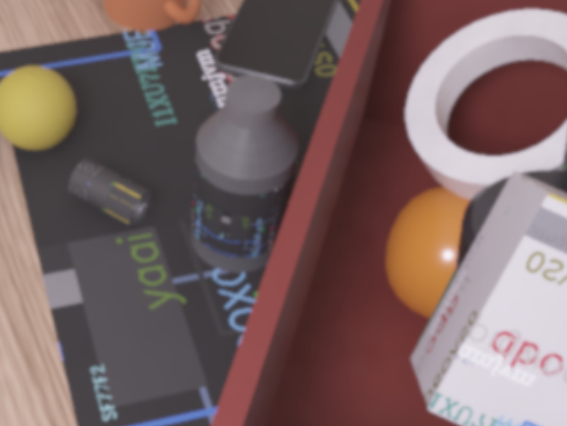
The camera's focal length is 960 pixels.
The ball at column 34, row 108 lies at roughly 610mm from the camera.
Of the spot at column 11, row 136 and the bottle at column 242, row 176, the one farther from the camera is the spot at column 11, row 136.
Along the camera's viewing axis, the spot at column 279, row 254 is 396mm out.
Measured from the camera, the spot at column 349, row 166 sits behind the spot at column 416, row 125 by 112mm.
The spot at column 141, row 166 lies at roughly 651mm from the camera.
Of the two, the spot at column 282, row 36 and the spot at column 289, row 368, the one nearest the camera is the spot at column 289, row 368.
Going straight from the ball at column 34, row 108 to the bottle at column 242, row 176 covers 164mm.
